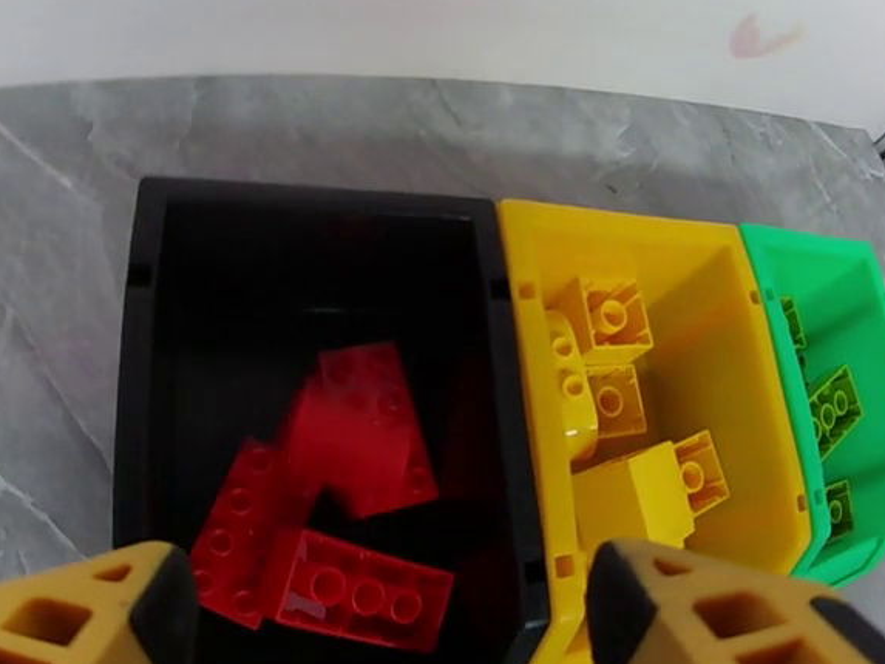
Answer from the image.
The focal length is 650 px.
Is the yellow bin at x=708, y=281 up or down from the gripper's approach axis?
It's down in the gripper's frame.
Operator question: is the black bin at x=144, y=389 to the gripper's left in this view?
yes
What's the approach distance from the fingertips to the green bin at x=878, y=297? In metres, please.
Looks like 0.175 m.
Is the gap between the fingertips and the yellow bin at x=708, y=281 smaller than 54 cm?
yes
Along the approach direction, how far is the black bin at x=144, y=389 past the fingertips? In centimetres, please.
Approximately 7.1 cm.
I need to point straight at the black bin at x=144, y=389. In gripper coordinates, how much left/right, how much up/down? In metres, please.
Go 0.070 m left and 0.023 m down.
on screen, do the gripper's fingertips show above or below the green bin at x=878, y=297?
The gripper's fingertips appear below the green bin at x=878, y=297 in the picture.
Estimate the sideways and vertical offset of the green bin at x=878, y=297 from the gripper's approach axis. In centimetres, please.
It's 25.8 cm right and 6.2 cm down.
